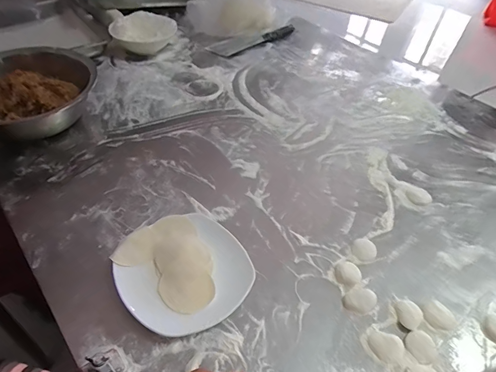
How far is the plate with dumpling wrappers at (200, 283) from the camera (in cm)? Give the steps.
Opposite edges: (123, 304), (242, 245)
Actual size ~ 18.8 cm
Apparent size = sqrt((242 - 123)**2 + (304 - 245)**2) = 133 px
Focal length ~ 360 px
Depth = focal length * actual size / apparent size = 360 * 18.8 / 133 = 50.9 cm
